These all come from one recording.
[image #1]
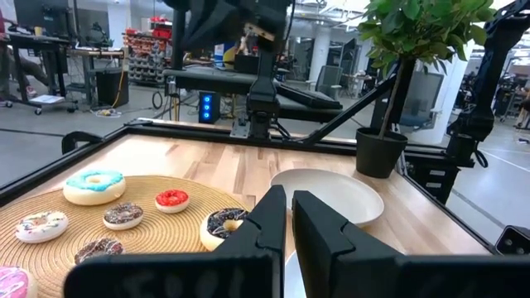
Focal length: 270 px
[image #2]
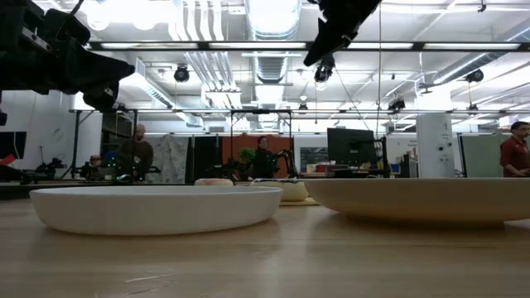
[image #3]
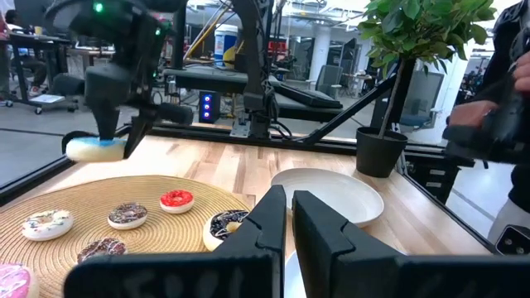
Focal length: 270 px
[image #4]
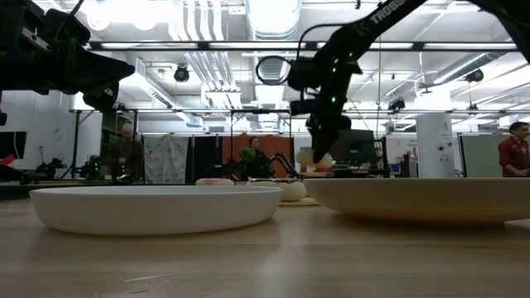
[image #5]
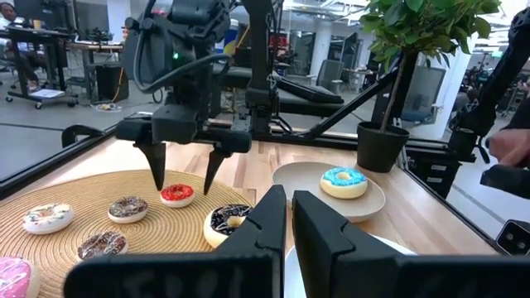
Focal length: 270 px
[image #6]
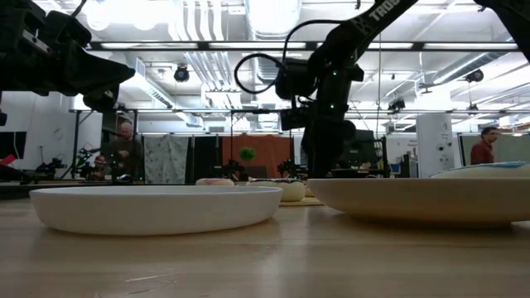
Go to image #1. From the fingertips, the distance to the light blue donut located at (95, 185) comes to 42.7 cm.
